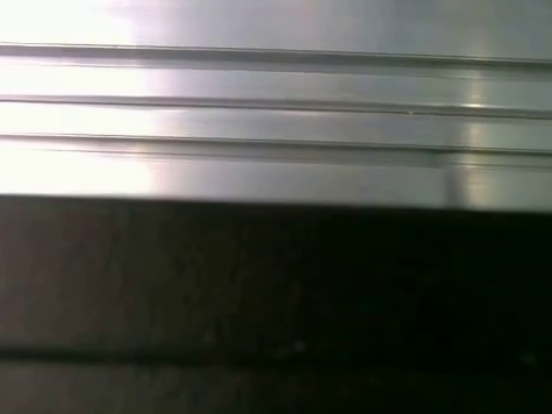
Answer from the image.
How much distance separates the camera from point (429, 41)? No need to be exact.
Roughly 20 centimeters from the viewpoint.

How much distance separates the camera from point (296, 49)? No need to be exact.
Roughly 20 centimeters from the viewpoint.

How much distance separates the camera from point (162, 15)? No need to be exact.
Roughly 21 centimeters from the viewpoint.

